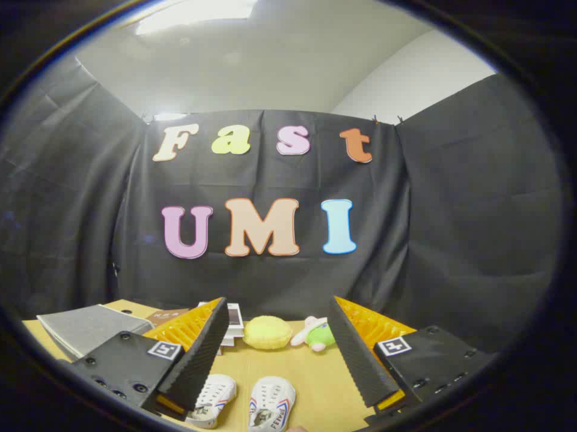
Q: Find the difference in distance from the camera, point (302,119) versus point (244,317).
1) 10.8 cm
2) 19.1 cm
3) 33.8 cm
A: 3
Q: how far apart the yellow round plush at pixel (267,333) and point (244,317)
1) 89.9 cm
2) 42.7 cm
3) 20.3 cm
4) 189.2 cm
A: 2
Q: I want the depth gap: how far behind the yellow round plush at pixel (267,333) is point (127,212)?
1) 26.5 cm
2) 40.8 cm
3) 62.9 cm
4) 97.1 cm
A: 2
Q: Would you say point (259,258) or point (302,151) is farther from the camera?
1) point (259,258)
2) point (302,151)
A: 2
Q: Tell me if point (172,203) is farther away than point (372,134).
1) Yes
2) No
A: 2
